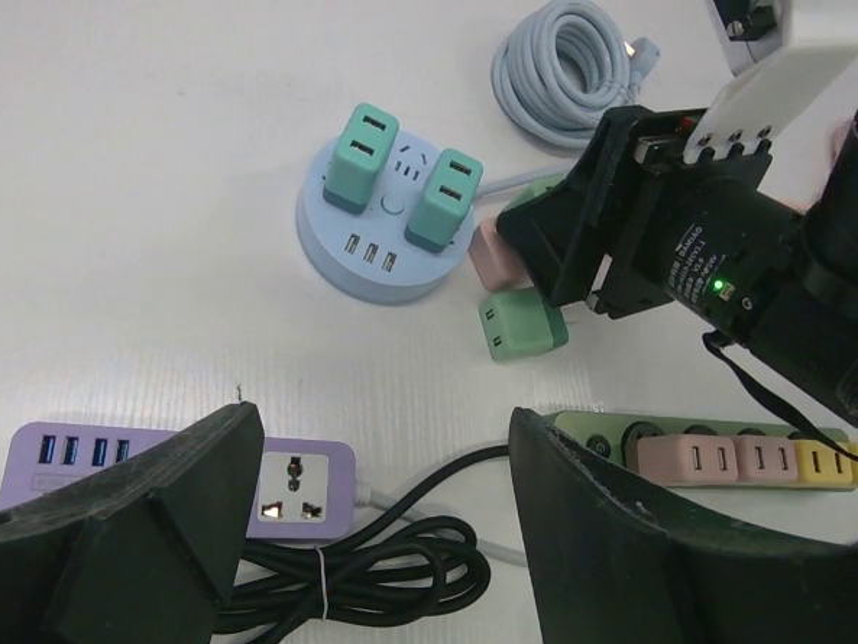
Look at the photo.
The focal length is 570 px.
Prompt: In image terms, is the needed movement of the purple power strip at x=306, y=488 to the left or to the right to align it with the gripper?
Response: right

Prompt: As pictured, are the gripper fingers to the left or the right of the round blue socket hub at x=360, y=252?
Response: right

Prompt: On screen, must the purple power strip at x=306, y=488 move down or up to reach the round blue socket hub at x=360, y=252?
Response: up

